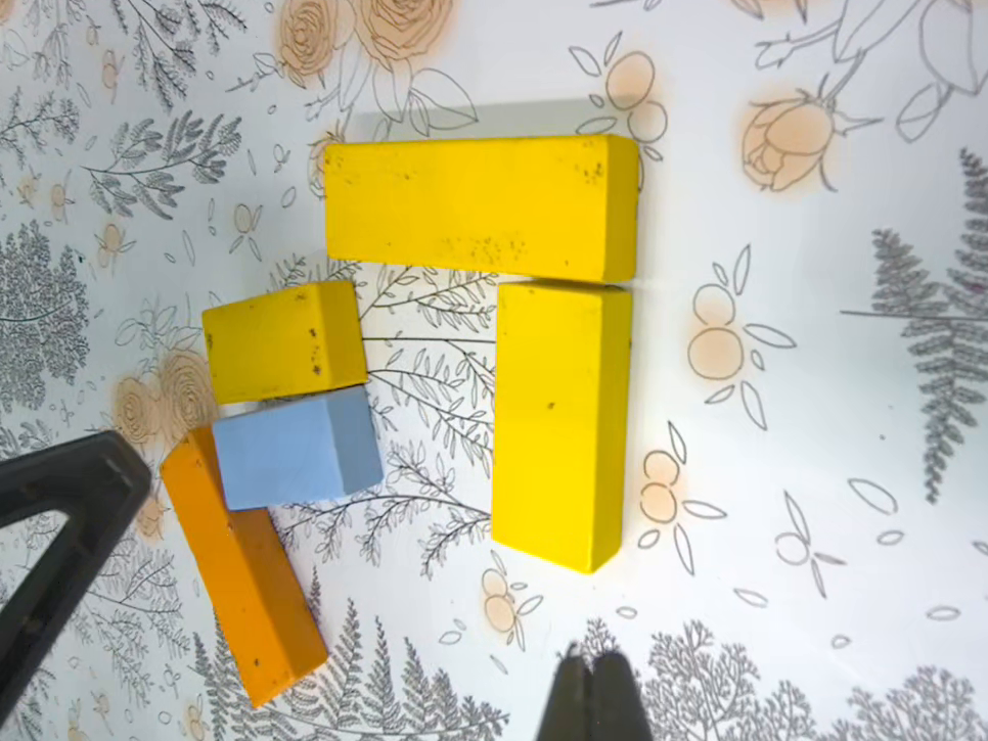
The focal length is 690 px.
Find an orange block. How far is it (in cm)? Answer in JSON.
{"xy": [256, 591], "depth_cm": 22.5}
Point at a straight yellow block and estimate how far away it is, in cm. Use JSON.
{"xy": [563, 327], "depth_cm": 15.6}
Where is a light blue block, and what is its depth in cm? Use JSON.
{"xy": [297, 451], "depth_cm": 20.8}
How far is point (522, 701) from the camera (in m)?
0.188
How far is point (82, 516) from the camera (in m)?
0.143
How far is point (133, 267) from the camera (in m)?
0.276
